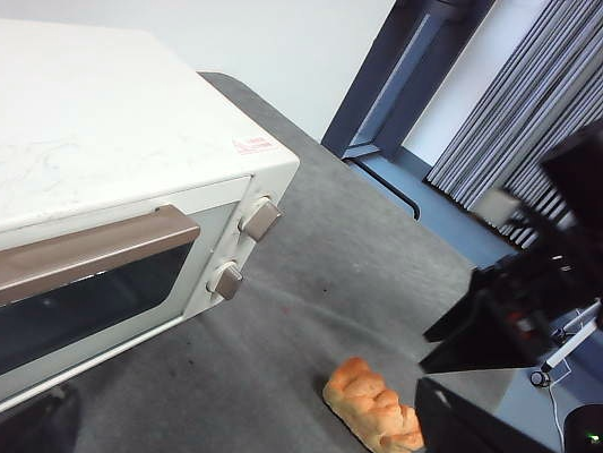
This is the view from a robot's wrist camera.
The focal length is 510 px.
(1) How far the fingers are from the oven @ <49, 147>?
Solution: 216 mm.
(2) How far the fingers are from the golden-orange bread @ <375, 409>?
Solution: 382 mm.
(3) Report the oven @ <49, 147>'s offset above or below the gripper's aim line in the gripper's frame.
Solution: 36 mm up.
